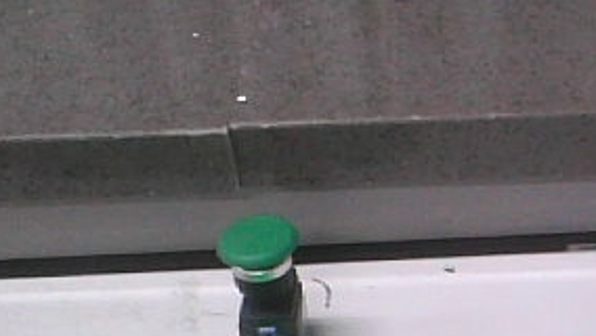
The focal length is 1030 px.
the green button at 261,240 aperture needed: 3.6 cm
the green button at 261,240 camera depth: 48.8 cm
